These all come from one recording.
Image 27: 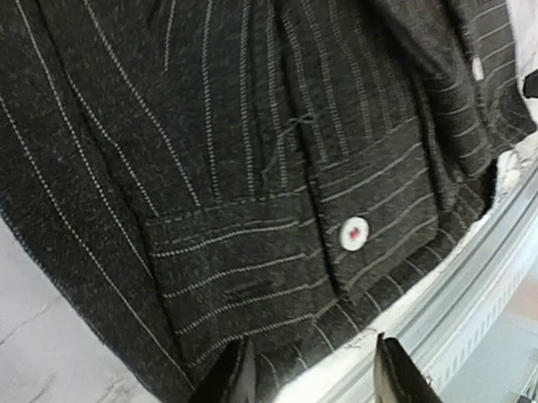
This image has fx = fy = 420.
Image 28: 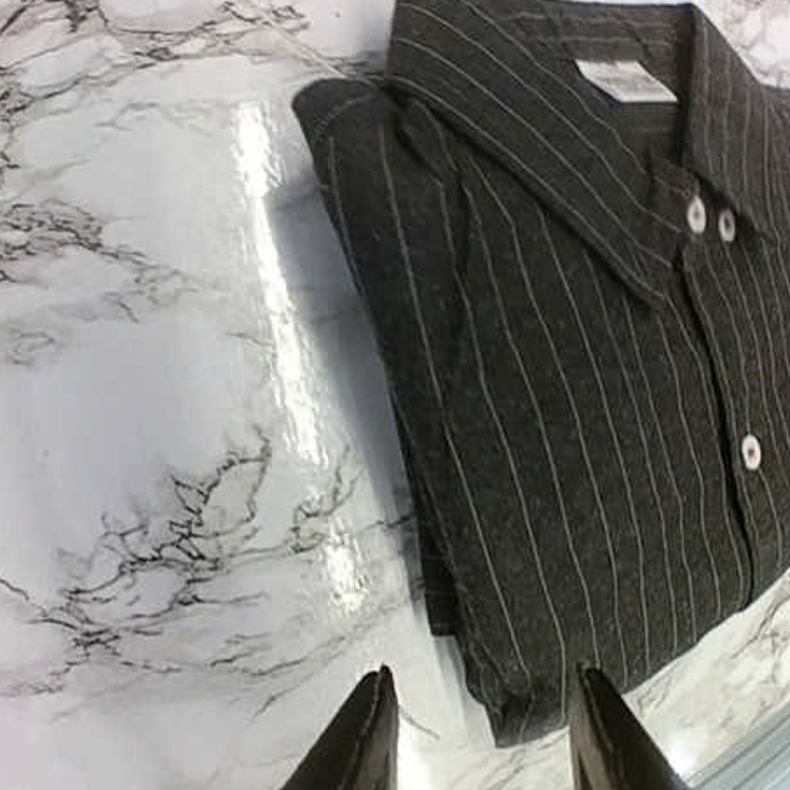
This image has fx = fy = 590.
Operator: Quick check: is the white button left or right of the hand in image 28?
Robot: right
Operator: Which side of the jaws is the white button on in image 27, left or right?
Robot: right
